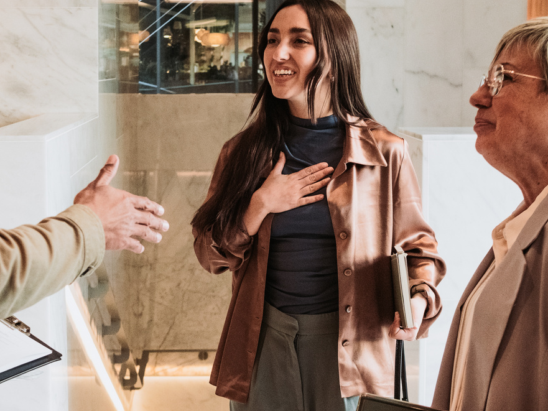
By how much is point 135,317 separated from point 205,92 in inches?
97.8

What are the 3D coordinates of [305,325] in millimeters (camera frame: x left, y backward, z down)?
(-75, -1993, 300)

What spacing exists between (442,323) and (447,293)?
0.11m

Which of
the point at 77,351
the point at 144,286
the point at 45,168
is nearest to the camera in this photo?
the point at 45,168

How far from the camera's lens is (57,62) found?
152 inches

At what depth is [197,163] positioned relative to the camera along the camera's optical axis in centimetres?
744

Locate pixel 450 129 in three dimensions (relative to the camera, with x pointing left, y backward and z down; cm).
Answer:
(-66, -298, -29)

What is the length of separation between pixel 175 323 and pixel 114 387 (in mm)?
2558

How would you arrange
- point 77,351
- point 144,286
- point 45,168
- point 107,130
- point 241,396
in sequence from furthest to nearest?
1. point 144,286
2. point 107,130
3. point 77,351
4. point 45,168
5. point 241,396

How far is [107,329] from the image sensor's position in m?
4.84

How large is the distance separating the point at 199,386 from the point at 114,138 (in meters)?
3.15

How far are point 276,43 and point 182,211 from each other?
17.7ft

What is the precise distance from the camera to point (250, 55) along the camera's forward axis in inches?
321

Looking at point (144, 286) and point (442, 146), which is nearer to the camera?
point (442, 146)

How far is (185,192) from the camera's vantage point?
7465 millimetres

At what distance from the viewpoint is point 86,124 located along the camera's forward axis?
3553 mm

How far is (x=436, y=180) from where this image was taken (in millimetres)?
2816

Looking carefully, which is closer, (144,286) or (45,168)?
(45,168)

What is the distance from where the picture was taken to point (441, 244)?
286cm

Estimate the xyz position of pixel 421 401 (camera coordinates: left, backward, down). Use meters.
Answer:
(-0.52, -2.90, 0.70)

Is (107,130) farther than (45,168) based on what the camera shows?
Yes

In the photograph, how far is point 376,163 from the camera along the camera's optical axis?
6.81 ft

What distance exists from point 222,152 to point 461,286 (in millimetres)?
1129
